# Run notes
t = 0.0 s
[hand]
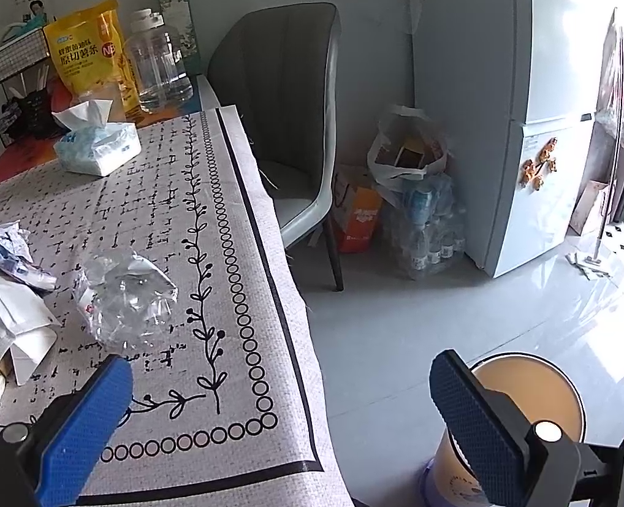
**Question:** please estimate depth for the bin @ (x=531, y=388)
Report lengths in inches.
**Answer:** 22.0 inches

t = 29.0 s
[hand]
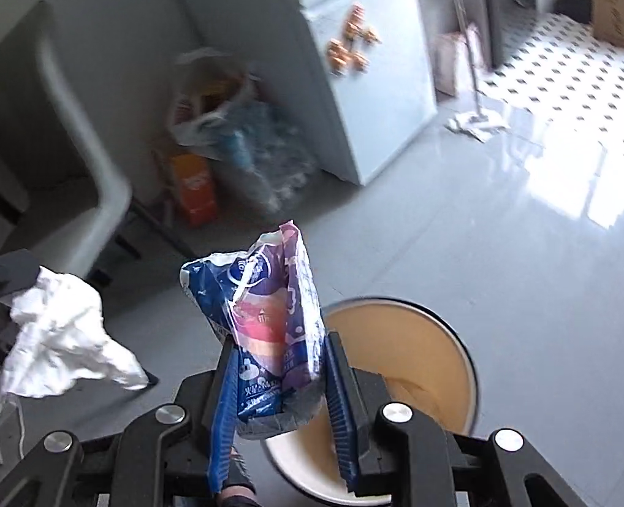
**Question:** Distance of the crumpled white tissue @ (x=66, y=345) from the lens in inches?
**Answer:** 5.5 inches

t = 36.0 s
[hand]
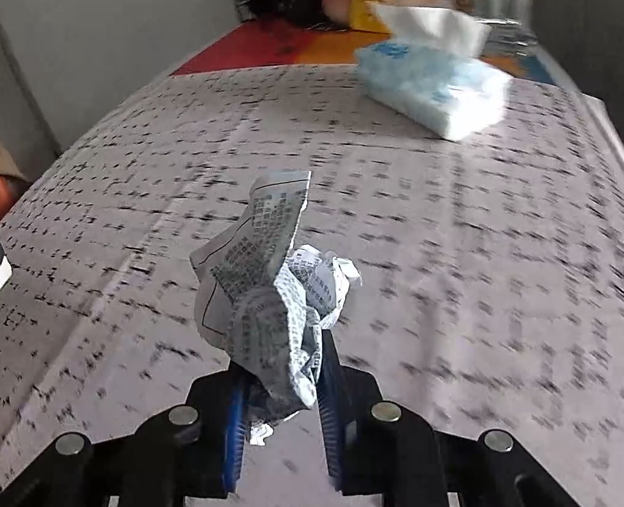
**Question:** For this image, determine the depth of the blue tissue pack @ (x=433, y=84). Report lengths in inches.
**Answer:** 11.9 inches

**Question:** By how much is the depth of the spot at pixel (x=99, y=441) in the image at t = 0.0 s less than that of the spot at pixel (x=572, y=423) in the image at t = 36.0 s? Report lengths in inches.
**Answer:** 2.7 inches

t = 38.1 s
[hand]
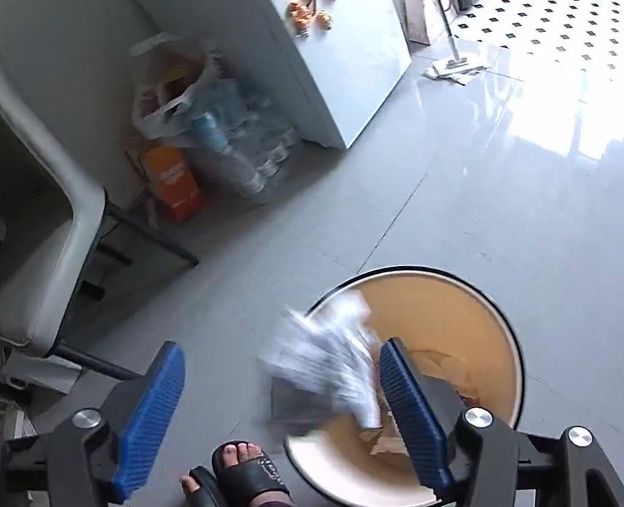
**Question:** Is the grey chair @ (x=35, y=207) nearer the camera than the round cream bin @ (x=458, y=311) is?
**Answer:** No

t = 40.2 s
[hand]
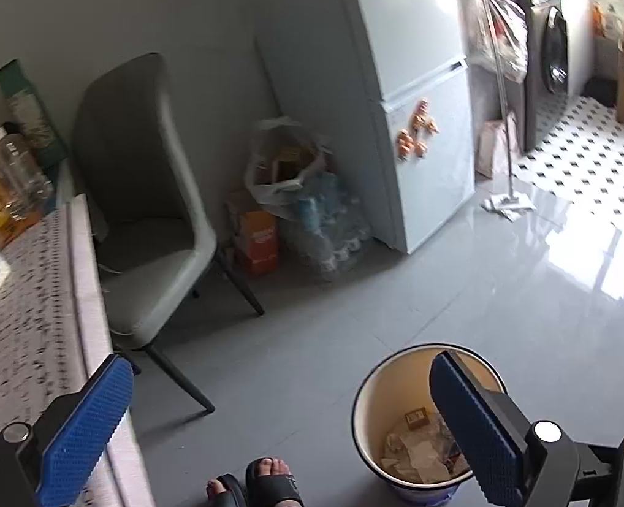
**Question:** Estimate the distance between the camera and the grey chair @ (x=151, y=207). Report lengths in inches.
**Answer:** 40.7 inches

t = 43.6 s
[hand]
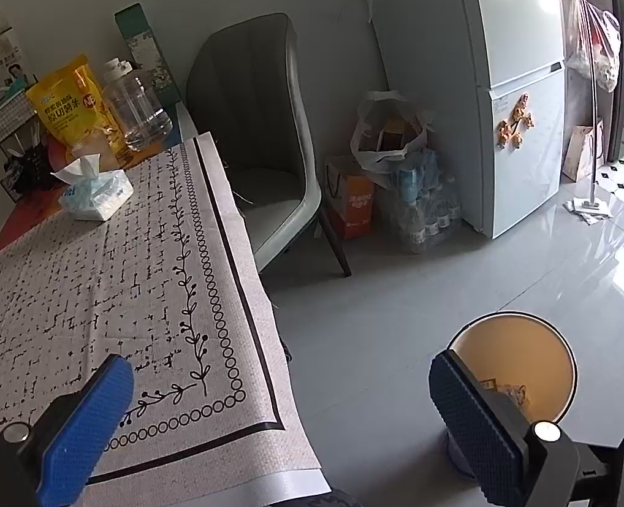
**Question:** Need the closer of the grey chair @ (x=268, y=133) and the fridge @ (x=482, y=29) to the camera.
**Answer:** The fridge

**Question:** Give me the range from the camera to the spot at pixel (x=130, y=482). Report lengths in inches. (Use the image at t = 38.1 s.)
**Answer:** 2.5 inches

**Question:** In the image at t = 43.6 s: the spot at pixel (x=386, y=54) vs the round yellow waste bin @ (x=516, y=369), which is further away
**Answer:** The spot at pixel (x=386, y=54)

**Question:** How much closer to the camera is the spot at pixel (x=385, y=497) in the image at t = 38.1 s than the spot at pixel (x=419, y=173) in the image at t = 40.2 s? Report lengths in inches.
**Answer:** 32.1 inches

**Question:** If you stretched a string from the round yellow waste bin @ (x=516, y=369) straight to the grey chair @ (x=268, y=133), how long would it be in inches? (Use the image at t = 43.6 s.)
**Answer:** 34.8 inches

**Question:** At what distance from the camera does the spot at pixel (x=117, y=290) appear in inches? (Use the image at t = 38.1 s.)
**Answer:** 43.6 inches

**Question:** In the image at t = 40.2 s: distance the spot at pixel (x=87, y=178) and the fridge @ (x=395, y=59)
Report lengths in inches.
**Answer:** 38.4 inches

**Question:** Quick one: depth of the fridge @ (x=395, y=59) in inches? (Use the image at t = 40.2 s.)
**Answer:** 34.4 inches

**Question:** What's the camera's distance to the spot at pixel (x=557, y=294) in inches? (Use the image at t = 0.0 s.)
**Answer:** 44.6 inches

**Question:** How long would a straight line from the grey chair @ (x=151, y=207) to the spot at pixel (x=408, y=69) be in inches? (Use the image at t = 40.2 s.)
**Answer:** 32.6 inches

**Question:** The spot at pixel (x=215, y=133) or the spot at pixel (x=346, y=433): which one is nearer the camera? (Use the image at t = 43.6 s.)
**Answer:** The spot at pixel (x=346, y=433)

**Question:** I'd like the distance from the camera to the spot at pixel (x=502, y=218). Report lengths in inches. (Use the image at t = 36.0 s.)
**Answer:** 9.7 inches

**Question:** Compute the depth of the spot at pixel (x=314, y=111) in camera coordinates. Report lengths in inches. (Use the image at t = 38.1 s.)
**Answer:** 36.7 inches

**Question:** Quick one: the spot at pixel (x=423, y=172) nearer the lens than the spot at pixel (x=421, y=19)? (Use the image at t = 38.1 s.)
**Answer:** Yes

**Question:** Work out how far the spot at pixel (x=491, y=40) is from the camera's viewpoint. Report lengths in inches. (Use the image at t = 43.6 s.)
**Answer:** 31.2 inches

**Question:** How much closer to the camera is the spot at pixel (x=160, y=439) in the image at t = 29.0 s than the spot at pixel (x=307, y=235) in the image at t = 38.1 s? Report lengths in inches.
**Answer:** 35.0 inches

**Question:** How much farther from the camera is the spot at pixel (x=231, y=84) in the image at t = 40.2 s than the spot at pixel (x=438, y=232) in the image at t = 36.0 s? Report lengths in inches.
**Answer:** 37.1 inches

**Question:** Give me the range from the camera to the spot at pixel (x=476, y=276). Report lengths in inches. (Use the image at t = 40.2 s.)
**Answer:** 45.5 inches

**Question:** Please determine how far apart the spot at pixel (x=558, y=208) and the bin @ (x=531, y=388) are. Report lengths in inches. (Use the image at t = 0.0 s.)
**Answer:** 33.5 inches

